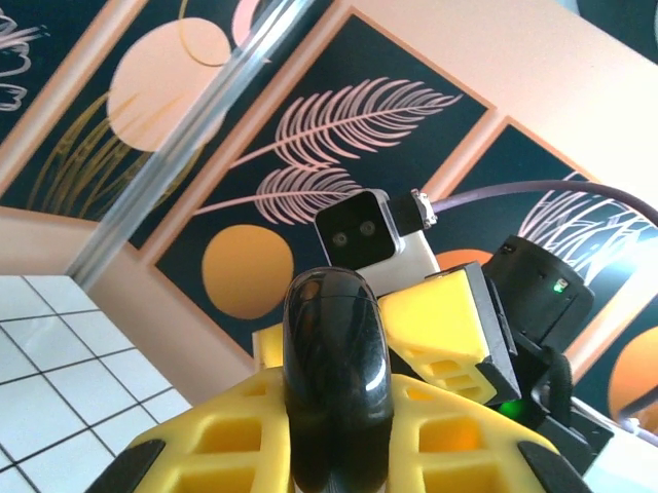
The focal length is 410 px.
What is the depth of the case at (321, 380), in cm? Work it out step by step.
Actual span ~ 1.9 cm
Endpoints: (284, 383), (389, 377)
Apparent span = sqrt((389 - 284)**2 + (383 - 377)**2) = 105 px
Depth = focal length * actual span / apparent span = 410 * 1.9 / 105 = 7.4 cm
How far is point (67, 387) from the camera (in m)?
0.540
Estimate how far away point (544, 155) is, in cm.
69.3
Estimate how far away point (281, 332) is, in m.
0.160
